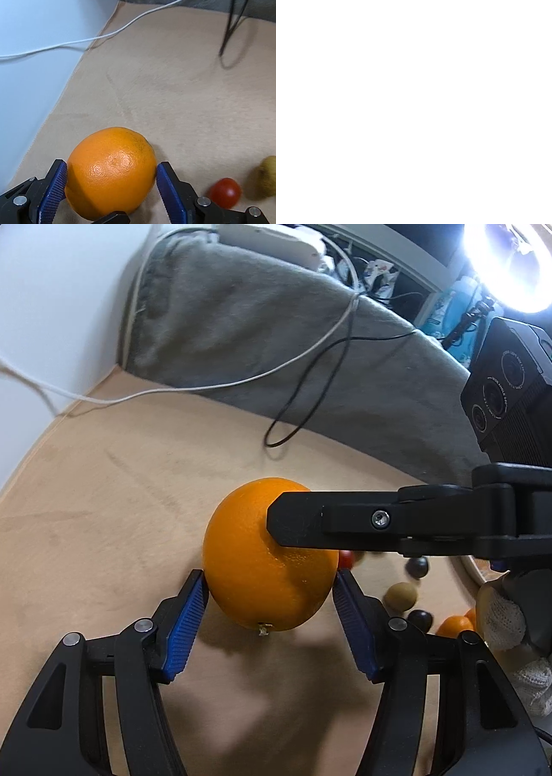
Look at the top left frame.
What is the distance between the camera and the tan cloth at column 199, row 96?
Roughly 173 millimeters from the viewpoint.
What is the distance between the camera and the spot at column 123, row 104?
Roughly 215 millimeters from the viewpoint.
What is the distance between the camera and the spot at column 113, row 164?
Roughly 105 millimeters from the viewpoint.
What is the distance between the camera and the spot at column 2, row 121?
Roughly 230 millimeters from the viewpoint.
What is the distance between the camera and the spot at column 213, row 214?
Roughly 65 millimeters from the viewpoint.
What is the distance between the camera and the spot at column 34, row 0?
Roughly 200 millimeters from the viewpoint.
